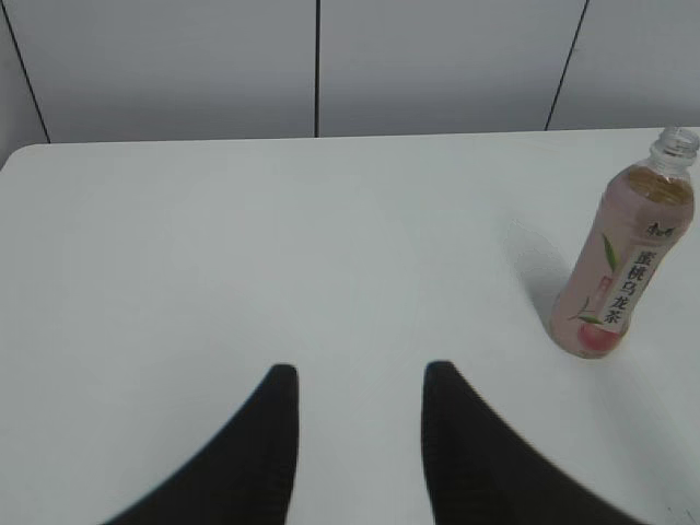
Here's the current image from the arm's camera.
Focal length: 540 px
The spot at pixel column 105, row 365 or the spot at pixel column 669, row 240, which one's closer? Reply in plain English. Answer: When the spot at pixel column 669, row 240 and the spot at pixel column 105, row 365 are compared by distance to the camera, the closer is the spot at pixel column 669, row 240.
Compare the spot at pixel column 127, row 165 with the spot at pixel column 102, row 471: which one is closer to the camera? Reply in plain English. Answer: Of the spot at pixel column 127, row 165 and the spot at pixel column 102, row 471, the one in front from the camera's view is the spot at pixel column 102, row 471.
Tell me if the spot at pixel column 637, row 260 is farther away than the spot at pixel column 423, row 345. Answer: No
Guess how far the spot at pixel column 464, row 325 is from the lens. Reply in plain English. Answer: The range from the camera to the spot at pixel column 464, row 325 is 51.0 cm.
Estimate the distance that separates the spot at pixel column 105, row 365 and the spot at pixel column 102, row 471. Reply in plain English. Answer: Taking depth into account, the spot at pixel column 105, row 365 and the spot at pixel column 102, row 471 are 9.6 cm apart.
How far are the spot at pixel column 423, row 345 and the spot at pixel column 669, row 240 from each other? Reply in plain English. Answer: The direct distance between the spot at pixel column 423, row 345 and the spot at pixel column 669, row 240 works out to 21.2 cm.
